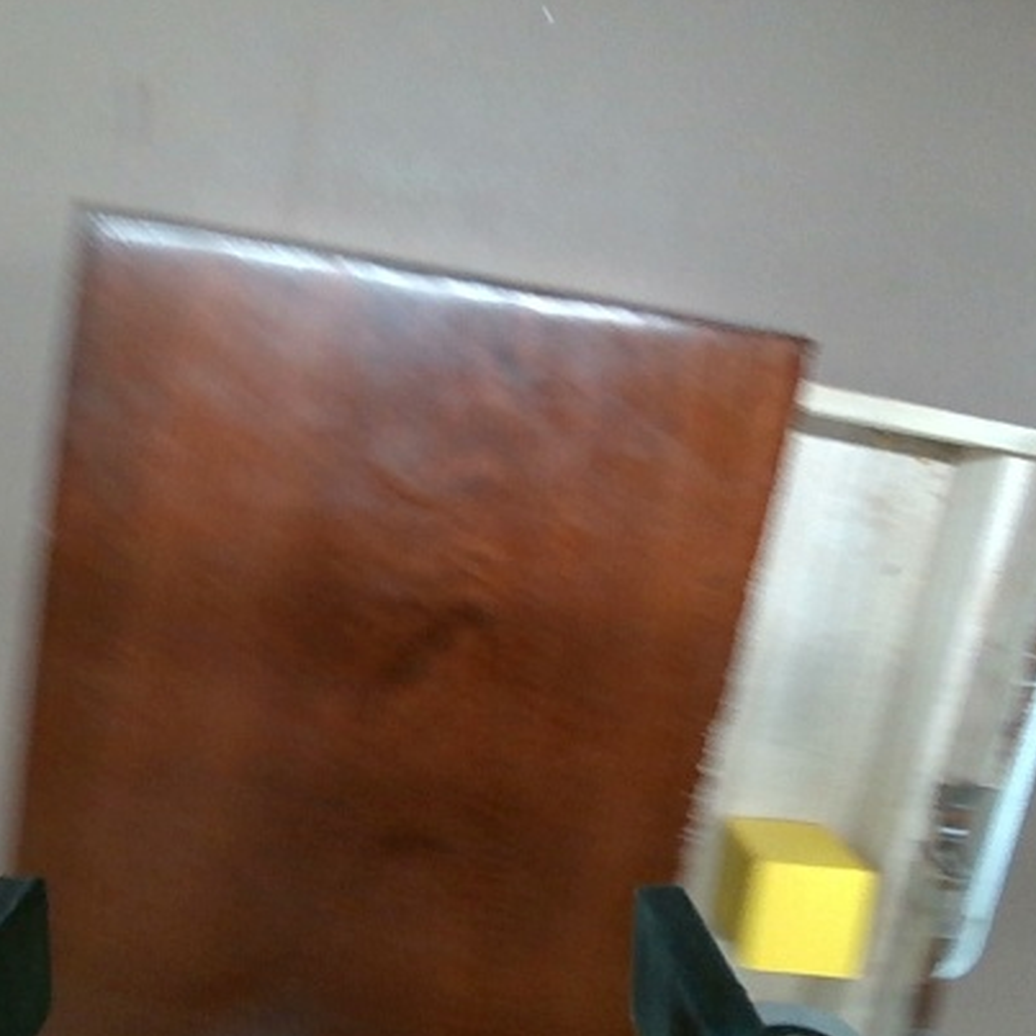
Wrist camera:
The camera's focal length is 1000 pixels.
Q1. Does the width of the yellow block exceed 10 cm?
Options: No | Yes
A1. No

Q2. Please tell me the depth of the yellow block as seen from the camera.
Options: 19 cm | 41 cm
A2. 41 cm

